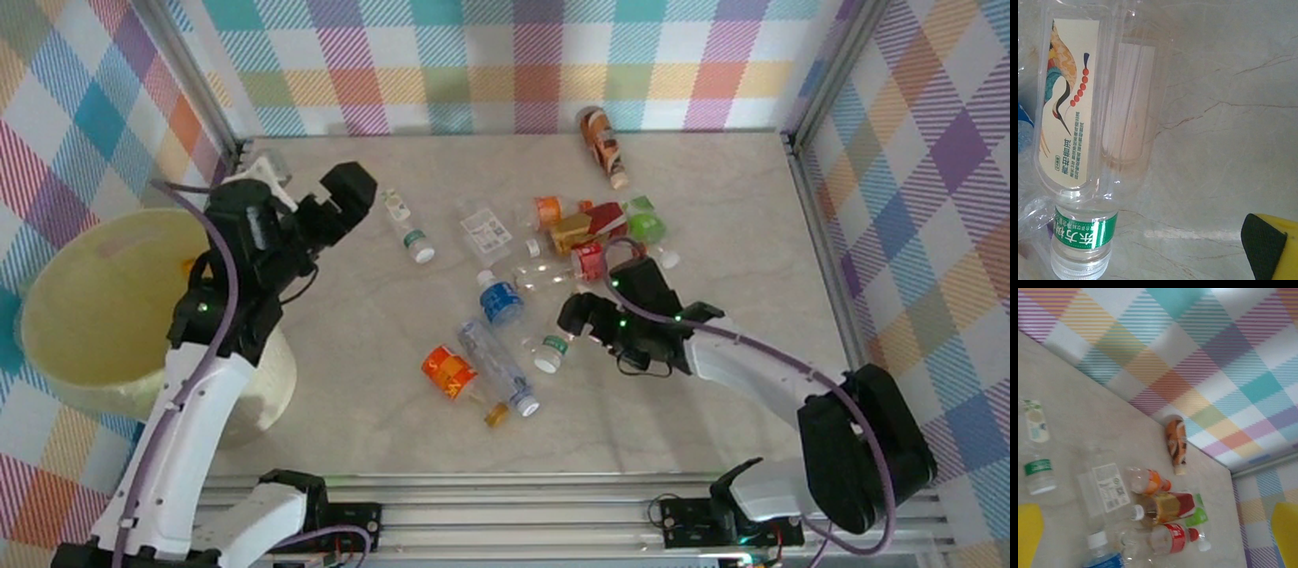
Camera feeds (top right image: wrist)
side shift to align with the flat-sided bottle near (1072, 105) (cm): left 2.5
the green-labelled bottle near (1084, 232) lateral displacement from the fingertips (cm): left 2.5
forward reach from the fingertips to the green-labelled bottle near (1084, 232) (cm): 2.6
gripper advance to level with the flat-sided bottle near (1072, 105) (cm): 3.1
